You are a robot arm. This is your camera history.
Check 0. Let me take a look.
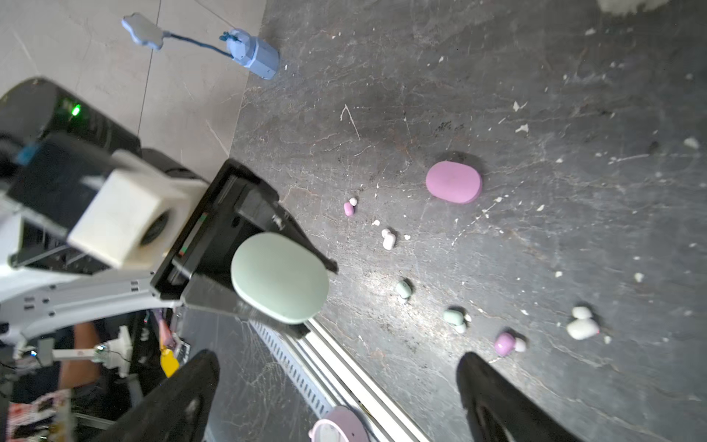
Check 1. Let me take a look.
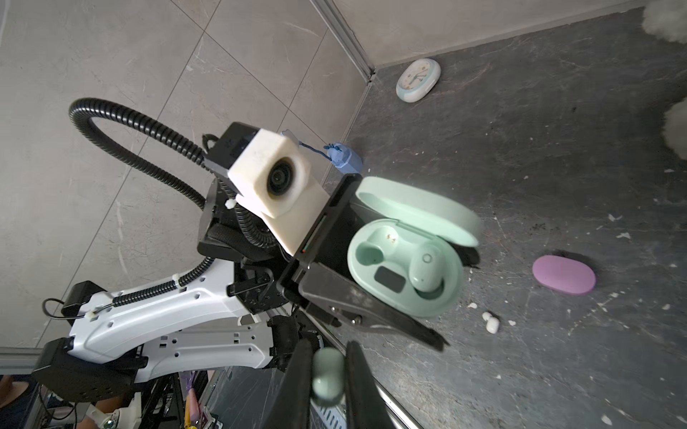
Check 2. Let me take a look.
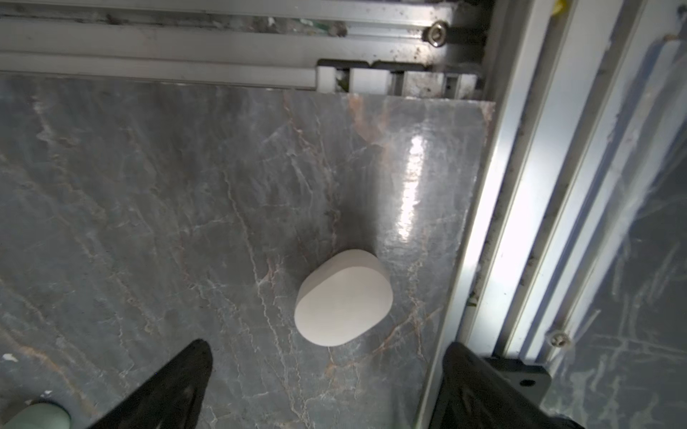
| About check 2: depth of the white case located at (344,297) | 0.133 m |
